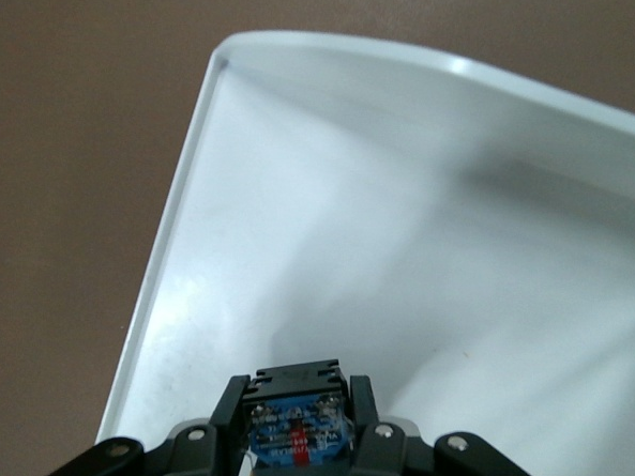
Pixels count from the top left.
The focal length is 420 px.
Question: Estimate the camera's range to point (x=274, y=269). Measure in cm.
Answer: 21.2

Question: Find the white drawer floor. Give the pixel, then the depth in cm.
Answer: (x=410, y=201), 20.1 centimeters

Question: point (x=401, y=470) or point (x=401, y=159) nearer to camera
Answer: point (x=401, y=470)

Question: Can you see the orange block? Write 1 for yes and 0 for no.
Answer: 0

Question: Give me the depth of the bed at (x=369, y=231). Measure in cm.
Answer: not in the image

